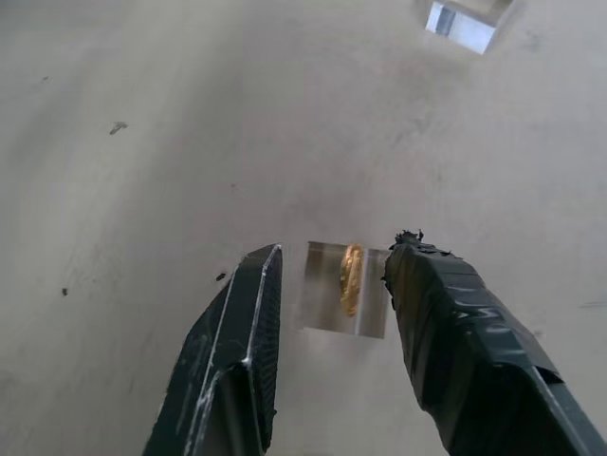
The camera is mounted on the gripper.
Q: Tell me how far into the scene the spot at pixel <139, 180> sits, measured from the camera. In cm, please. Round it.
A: Approximately 16 cm.
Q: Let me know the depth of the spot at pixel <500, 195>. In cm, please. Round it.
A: Approximately 14 cm.
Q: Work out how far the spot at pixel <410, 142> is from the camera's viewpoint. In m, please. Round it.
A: Approximately 0.16 m.
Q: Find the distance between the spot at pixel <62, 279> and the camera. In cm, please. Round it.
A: Approximately 14 cm.
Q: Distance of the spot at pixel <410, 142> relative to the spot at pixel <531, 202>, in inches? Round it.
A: Approximately 2 in.
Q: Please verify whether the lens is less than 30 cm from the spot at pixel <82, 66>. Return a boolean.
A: True
